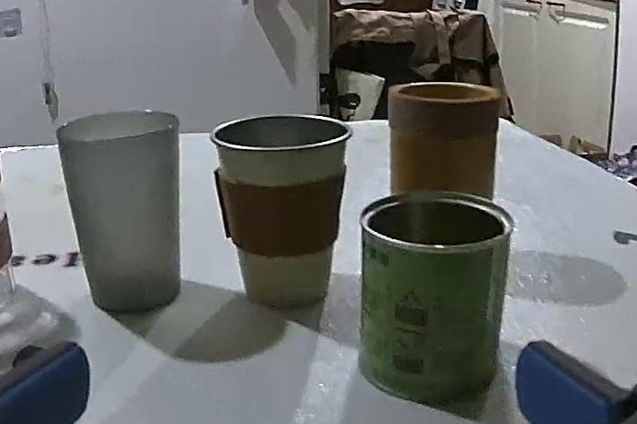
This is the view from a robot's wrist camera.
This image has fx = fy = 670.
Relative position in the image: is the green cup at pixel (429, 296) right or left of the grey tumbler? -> right
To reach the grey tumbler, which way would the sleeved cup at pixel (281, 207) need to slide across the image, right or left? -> left
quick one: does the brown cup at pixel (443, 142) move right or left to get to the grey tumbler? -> left
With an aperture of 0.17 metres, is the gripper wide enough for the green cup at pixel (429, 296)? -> yep
